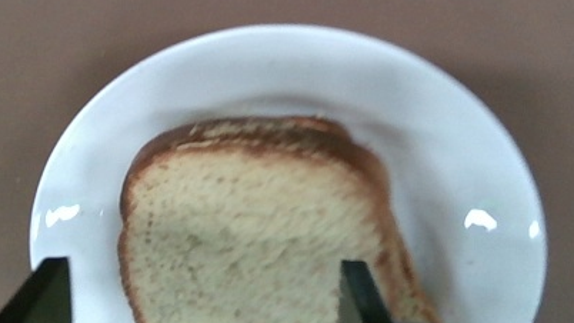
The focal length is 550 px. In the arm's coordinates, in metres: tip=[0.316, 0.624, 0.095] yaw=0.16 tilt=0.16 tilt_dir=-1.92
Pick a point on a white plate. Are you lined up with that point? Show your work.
White plate: pixel (457, 150)
Going straight down, the gripper lands at: (223, 218)
Error right in the image ≈ 0.093 m
Error up in the image ≈ 0.012 m
Image right, in the arm's axes = (cos(yaw), sin(yaw)) = (cos(0.16), sin(0.16)) = (0.987, 0.159)
Image up, in the arm's axes = (-sin(yaw), cos(yaw)) = (-0.159, 0.987)
Move = error right × image right + error up × image up = 0.093 × (0.987, 0.159) + 0.012 × (-0.159, 0.987) = (0.090, 0.027) m
New position = tip + move = (0.316, 0.624) + (0.090, 0.027) = (0.406, 0.651) m
Distance to move = √(0.090² + 0.027²) = 0.094 m
Lined up (within 0.02 m)? 0.094 ≥ 0.02, so no
